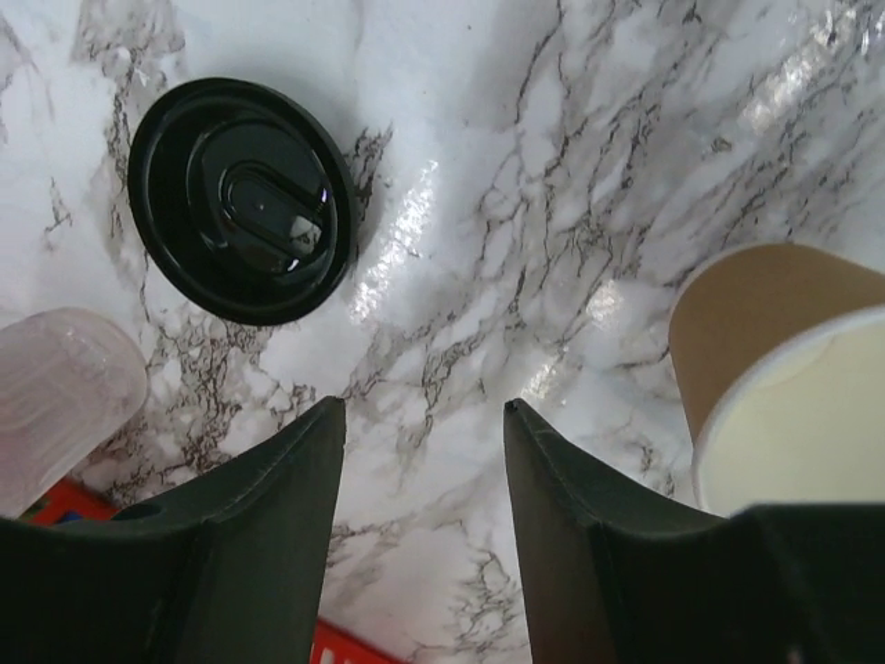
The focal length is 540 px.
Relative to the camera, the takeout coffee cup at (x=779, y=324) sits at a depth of 5.3 in.
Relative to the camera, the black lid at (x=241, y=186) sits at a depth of 8.4 in.
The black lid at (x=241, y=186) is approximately 3.5 in in width.
